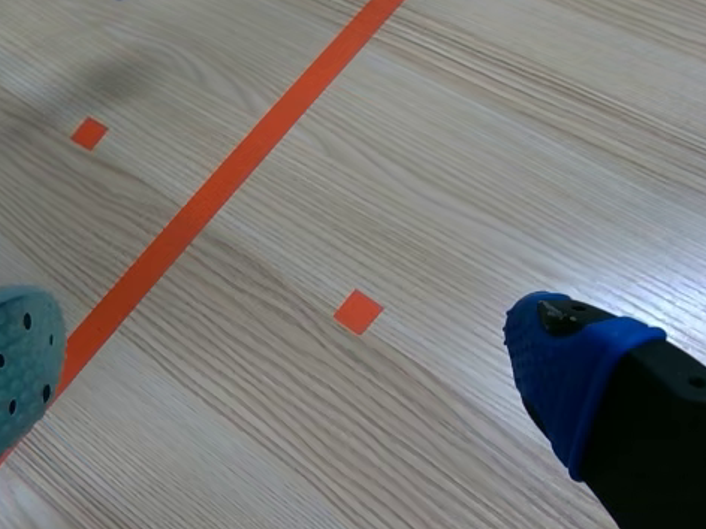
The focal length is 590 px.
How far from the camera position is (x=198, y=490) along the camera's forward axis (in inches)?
11.14

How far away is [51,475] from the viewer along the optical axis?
0.29 m

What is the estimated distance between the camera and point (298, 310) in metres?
0.32

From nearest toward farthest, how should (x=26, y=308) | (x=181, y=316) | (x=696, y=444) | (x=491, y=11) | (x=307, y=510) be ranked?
(x=696, y=444)
(x=26, y=308)
(x=307, y=510)
(x=181, y=316)
(x=491, y=11)

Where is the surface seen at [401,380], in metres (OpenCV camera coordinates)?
(0.025, 0.059, 0.297)

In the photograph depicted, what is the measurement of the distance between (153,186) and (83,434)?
0.15 metres

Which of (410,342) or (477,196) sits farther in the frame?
(477,196)

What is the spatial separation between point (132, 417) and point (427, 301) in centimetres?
16.8

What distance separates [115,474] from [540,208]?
26.7 cm

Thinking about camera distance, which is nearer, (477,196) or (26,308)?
(26,308)

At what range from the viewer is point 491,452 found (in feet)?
0.91

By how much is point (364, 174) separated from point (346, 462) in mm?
165

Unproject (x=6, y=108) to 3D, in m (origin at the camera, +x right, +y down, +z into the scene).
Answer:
(-0.239, -0.108, 0.400)

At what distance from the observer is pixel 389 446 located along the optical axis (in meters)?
0.28

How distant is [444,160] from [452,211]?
3.4cm

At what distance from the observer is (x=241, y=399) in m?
0.30

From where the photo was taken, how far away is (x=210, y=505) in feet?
0.92

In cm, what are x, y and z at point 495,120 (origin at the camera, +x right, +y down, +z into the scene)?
(8.5, -8.6, 35.6)

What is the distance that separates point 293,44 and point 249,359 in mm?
217

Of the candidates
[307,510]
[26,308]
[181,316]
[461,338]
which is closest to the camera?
[26,308]

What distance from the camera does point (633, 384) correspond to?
0.266ft

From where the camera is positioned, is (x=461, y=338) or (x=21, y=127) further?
(x=21, y=127)

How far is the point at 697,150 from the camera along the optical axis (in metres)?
0.33
